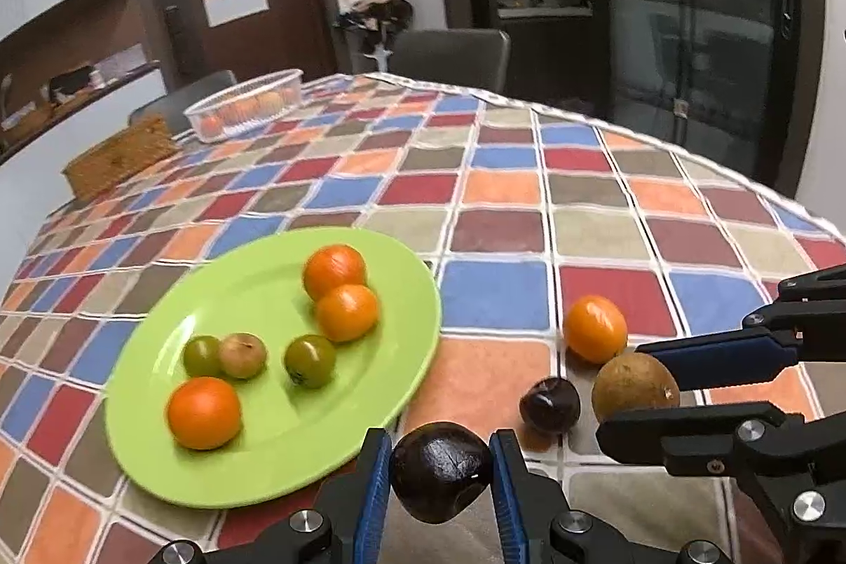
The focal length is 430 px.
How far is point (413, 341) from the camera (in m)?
0.217
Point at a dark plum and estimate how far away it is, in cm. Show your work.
Location: (441, 471)
Opposite edges: (399, 500), (479, 437)
Size in pixels = √((479 - 399)² + (500 - 437)²) = 102 px
Physical size ≈ 2.8 cm
Depth = focal length × physical size / size in pixels = 430 × 2.8 / 102 = 11.8 cm
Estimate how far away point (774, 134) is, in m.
0.836
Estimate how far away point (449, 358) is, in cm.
22.9
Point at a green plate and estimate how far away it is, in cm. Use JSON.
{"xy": [277, 473], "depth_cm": 16.9}
